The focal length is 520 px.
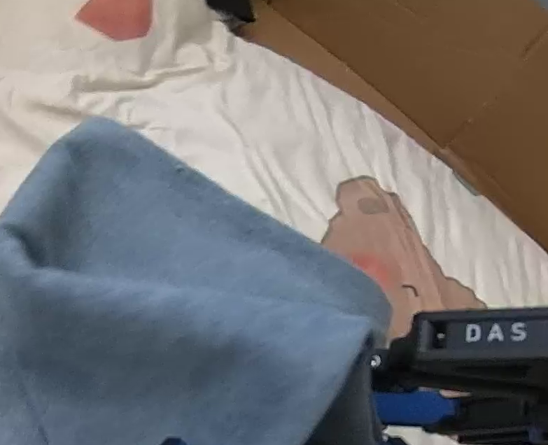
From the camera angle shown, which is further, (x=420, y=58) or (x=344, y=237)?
(x=420, y=58)

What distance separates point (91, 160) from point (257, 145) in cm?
20.4

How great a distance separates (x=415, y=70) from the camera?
585mm

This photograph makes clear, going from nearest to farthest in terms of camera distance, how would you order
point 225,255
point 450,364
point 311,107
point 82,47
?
1. point 450,364
2. point 225,255
3. point 82,47
4. point 311,107

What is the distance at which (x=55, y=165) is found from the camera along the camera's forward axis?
9.62 inches

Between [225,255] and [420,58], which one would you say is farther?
[420,58]

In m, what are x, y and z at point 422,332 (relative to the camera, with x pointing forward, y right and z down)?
(0.149, 0.045, 0.032)

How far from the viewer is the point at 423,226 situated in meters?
0.470

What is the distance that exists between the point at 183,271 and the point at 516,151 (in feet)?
1.464

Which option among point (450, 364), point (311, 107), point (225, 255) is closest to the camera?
point (450, 364)

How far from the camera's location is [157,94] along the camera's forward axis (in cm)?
43.3

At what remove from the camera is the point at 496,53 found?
1.681 ft

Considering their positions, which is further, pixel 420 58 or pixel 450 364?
pixel 420 58

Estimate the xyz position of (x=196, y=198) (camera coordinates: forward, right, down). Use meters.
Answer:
(0.274, -0.041, -0.013)

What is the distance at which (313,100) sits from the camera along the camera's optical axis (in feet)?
1.668

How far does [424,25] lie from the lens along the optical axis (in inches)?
21.69

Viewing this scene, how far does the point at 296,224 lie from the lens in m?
0.403

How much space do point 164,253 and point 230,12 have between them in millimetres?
395

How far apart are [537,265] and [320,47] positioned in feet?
1.225

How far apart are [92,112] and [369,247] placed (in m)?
0.251

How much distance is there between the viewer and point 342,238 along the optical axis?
1.363 ft

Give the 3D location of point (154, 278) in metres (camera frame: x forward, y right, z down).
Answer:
(0.250, -0.059, 0.027)

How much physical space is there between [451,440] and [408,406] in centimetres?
17.4
